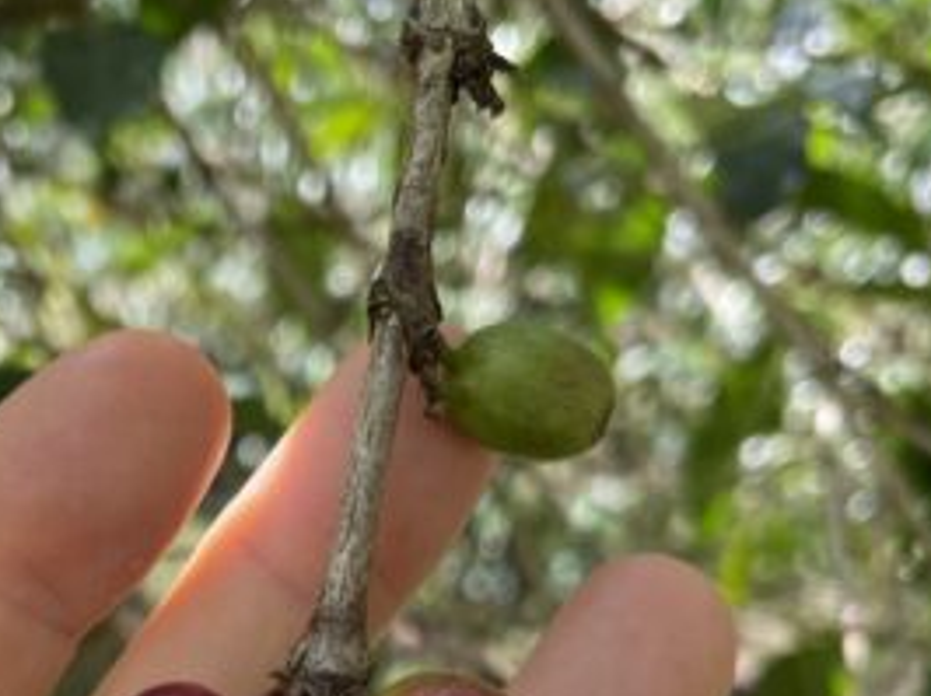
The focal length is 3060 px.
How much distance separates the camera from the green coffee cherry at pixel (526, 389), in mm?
226 millimetres
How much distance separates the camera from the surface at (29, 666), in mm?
274 millimetres
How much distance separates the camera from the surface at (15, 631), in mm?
272 millimetres
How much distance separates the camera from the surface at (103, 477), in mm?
269 millimetres
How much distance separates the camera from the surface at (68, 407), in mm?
266 millimetres
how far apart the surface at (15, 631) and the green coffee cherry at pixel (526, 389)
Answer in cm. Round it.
6 centimetres
